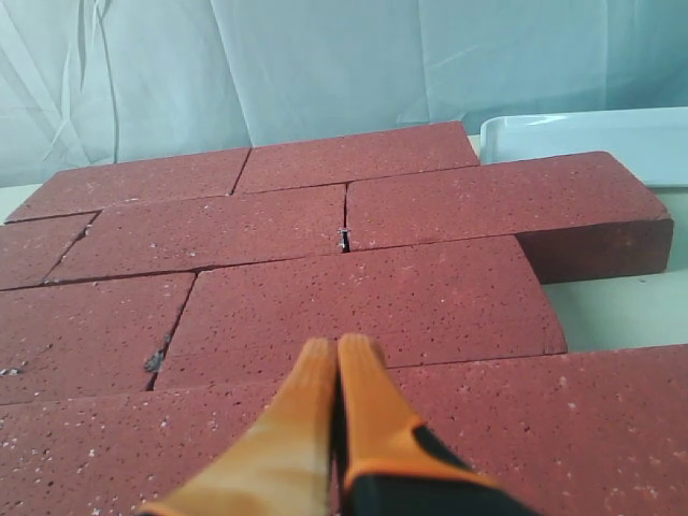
[INFO] forward reach from the jaw tips to the bricks at (355, 296): 0.22 m
